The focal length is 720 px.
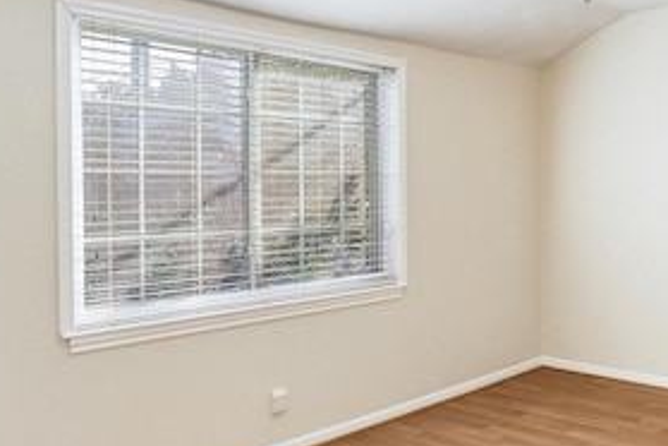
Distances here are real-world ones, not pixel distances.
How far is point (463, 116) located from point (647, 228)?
4.64ft

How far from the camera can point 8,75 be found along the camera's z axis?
9.52ft

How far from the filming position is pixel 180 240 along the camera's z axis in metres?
3.40

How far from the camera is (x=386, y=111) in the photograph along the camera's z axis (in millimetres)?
4188

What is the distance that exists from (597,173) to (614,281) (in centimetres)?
75

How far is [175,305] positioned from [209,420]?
21.7 inches

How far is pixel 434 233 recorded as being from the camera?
14.4 ft

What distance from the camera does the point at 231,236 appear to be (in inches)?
141

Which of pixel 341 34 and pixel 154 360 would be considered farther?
pixel 341 34

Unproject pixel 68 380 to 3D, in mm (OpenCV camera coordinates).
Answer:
(-1005, 612, 3055)

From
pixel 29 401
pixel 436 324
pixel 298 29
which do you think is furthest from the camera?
pixel 436 324

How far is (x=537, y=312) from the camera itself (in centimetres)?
509

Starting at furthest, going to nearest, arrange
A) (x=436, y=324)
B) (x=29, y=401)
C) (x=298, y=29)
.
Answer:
(x=436, y=324)
(x=298, y=29)
(x=29, y=401)

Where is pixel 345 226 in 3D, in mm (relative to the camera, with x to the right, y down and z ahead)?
(91, 19, 4050)

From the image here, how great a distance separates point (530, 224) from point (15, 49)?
11.1 ft

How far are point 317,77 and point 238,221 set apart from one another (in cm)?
90

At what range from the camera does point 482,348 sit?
469 centimetres

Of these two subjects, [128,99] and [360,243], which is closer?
[128,99]

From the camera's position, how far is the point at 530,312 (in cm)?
503

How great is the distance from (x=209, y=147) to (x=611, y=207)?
2.69 metres

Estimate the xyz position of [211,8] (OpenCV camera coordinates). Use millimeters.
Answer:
(-531, -985, 3435)

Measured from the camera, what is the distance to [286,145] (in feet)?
12.4

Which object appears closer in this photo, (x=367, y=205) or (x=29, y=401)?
(x=29, y=401)
